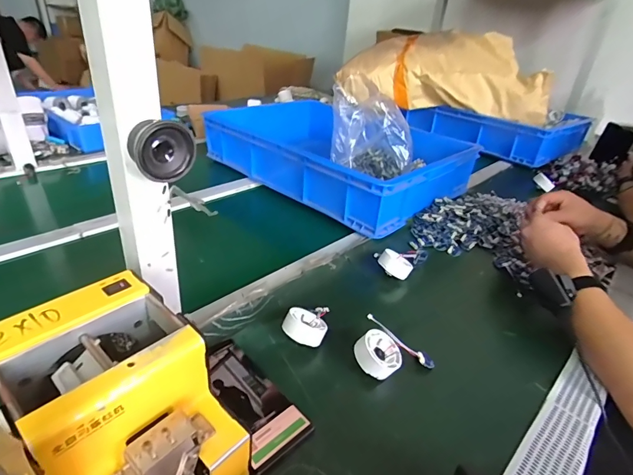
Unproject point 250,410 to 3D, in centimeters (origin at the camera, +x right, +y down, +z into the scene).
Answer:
(-7.0, 18.2, 40.2)

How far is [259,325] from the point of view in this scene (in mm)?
516

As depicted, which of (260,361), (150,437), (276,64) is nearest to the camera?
(150,437)

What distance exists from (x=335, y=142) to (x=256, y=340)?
52.6cm

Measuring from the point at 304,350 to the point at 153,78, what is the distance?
1.145ft

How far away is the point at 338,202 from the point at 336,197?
11 mm

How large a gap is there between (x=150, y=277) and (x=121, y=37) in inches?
8.99

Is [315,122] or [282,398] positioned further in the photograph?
[315,122]

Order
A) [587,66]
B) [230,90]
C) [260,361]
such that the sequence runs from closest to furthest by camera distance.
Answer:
[260,361], [587,66], [230,90]

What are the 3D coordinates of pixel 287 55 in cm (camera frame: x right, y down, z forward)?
(-16.7, -106.5, 224.0)

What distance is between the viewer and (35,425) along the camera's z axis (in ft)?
0.755

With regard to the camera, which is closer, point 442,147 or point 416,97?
point 442,147

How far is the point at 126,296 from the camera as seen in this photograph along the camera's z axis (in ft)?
1.112

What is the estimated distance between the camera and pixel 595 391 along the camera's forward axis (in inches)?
18.47

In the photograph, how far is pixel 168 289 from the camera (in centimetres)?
43.5

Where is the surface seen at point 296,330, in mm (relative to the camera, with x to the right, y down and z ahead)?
(-25, 117, 477)

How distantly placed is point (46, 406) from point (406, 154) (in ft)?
2.304

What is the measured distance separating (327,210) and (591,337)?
0.485 metres

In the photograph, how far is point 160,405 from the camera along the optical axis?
30.6 cm

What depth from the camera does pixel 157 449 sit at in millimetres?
269

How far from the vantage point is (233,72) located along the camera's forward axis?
7.912 feet

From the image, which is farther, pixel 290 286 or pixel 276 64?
pixel 276 64

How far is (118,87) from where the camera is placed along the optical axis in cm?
31.1
